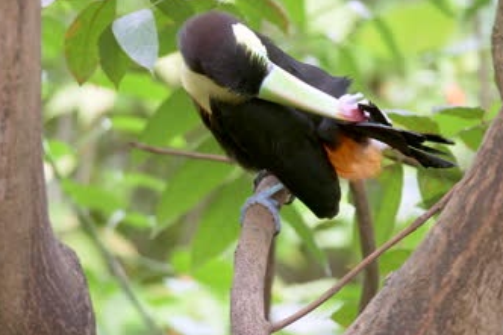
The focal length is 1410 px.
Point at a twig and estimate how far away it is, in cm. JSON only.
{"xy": [364, 264], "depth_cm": 125.6}
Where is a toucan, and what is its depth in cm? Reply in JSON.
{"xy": [287, 114], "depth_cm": 153.2}
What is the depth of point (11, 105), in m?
1.102
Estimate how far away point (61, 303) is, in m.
1.191
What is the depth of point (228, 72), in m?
1.437
